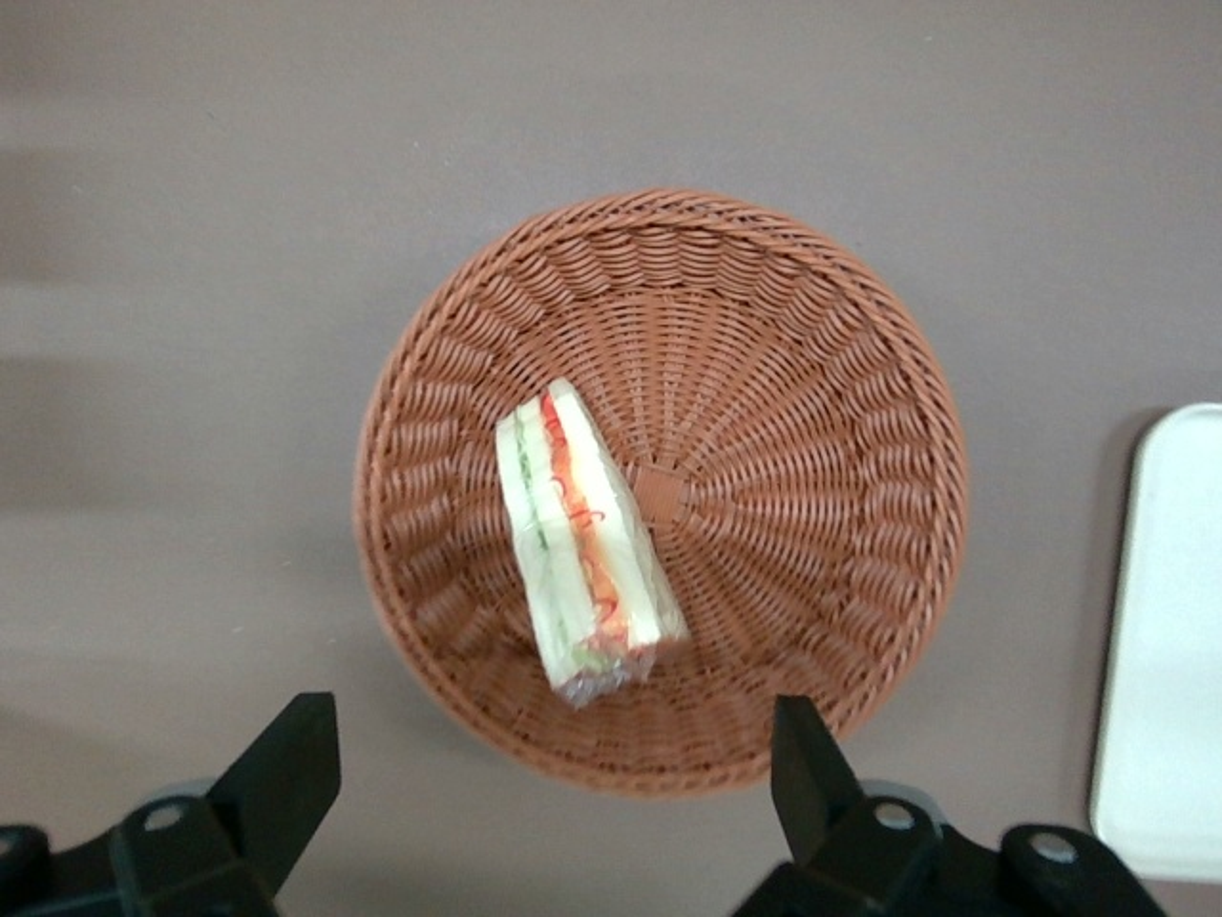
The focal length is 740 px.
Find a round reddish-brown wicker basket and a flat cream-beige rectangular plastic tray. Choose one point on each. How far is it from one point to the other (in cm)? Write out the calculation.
Round reddish-brown wicker basket: pixel (802, 344), depth ≈ 38.9 cm
Flat cream-beige rectangular plastic tray: pixel (1165, 640), depth ≈ 41.1 cm
Offset across the image ≈ 26.4 cm
Depth offset = 41.1 − 38.9 = 2.2 cm
Straight-line distance = √(offset across the image² + depth offset²) = √(26.4² + 2.2²) = 26.5 cm
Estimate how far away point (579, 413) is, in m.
0.352
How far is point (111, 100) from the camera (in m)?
0.391
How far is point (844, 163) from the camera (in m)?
0.392
